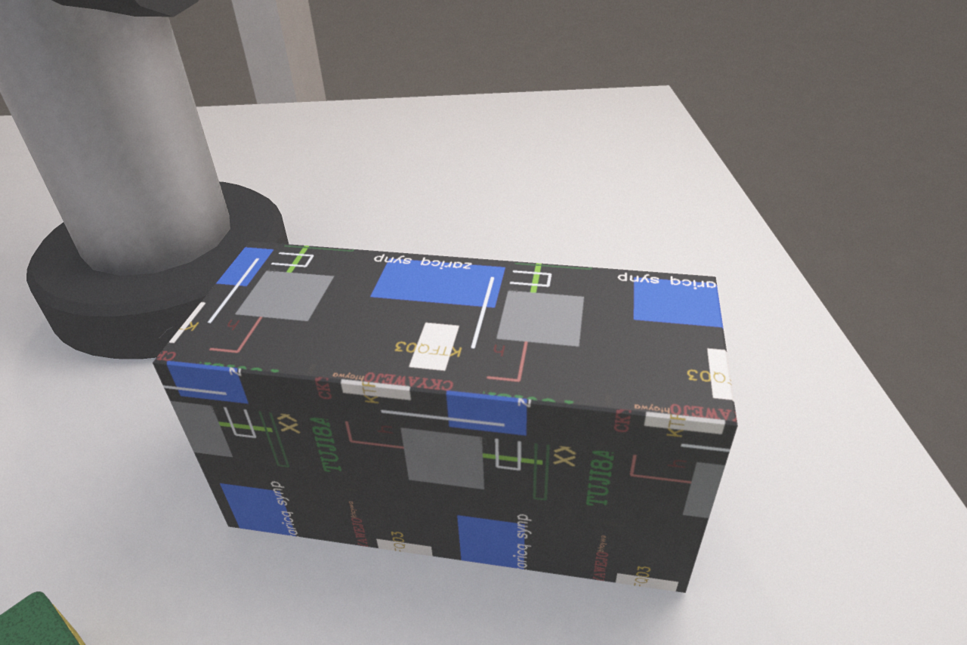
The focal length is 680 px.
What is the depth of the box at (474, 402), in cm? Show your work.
True size ≈ 17.1 cm
Endpoints: (157, 357), (733, 439)
Apparent size = sqrt((733 - 157)^2 + (439 - 357)^2) = 582 px
Distance = focal length * true size / apparent size = 680 * 17.1 / 582 = 20.0 cm
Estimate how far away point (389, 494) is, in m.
0.230
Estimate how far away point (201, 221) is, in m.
0.341
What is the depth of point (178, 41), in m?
3.121
